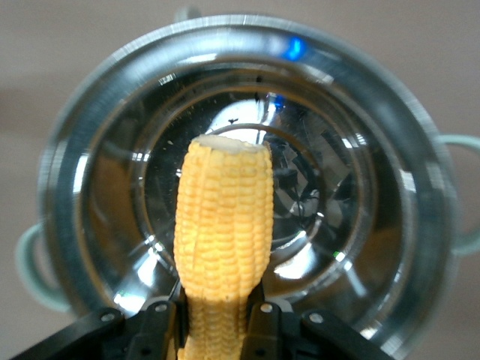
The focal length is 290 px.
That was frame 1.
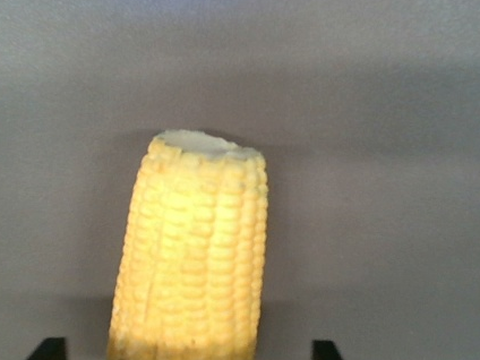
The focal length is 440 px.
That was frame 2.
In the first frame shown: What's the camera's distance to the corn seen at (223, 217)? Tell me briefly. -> Roughly 0.117 metres from the viewpoint.
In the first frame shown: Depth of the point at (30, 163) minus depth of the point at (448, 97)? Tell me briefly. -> by 0.056 metres
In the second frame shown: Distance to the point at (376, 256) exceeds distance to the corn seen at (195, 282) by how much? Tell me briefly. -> It's 0.038 metres deeper.
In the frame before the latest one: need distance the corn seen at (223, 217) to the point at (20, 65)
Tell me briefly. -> Best guess: 0.305 metres.
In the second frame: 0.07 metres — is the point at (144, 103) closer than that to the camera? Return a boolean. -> false
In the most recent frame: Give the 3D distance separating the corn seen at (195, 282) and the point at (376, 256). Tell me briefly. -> Somewhere around 0.074 metres.
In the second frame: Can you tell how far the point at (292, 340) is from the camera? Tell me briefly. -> The camera is 0.173 metres from the point at (292, 340).
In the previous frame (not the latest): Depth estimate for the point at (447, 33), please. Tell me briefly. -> It's about 0.244 metres away.
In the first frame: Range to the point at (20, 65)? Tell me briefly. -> About 0.289 metres from the camera.
